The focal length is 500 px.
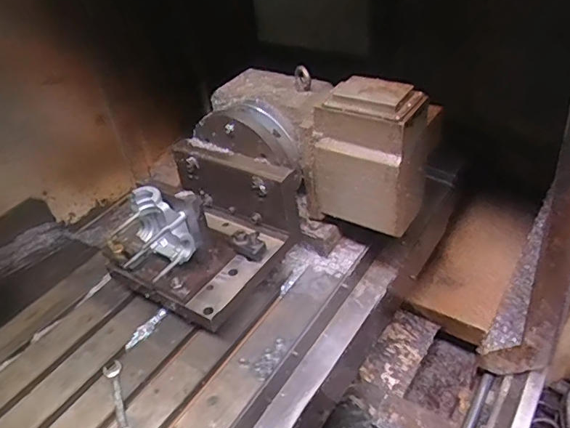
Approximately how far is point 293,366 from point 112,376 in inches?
14.38

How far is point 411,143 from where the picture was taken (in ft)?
3.229

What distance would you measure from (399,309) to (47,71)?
61.48 inches

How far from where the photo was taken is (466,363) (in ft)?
6.027

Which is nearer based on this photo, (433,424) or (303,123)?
(303,123)

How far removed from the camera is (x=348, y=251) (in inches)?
47.77

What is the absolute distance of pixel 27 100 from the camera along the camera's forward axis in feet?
6.130

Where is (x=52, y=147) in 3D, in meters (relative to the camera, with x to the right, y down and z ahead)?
(-0.938, -0.270, 2.028)

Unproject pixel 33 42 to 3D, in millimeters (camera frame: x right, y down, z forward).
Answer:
(-894, -610, 1787)

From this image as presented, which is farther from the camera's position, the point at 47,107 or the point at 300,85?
the point at 47,107

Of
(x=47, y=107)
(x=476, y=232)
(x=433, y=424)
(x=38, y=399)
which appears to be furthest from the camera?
(x=47, y=107)

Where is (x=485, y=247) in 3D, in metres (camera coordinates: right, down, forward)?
(0.699, 0.116, 1.760)

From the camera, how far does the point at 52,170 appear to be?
2.062 metres

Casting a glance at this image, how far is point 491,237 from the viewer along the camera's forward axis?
176.2cm

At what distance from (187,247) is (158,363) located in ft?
0.856

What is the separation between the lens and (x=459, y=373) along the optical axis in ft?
5.963

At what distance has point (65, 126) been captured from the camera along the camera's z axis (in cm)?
205.6

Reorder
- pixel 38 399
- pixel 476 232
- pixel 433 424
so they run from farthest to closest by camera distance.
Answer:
pixel 476 232, pixel 433 424, pixel 38 399

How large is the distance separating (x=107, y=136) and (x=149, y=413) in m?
1.625

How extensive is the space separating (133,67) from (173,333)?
1.279 metres

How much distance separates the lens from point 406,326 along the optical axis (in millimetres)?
1768

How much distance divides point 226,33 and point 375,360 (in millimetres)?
1327
